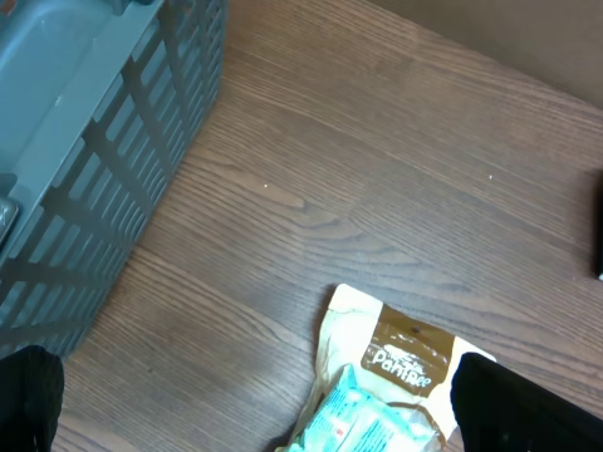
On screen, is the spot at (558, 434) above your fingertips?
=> Nope.
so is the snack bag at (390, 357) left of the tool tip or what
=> Nope.
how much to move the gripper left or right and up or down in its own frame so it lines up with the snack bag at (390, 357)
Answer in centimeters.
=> 11.9 centimeters right / 18.3 centimeters down.
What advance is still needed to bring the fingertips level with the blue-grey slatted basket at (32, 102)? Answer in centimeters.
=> About 36.2 centimeters.
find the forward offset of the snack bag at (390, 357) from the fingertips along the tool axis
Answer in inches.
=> About 7.7 inches.
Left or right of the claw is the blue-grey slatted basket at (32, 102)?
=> Left.
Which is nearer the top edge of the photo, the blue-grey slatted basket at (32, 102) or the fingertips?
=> The blue-grey slatted basket at (32, 102).
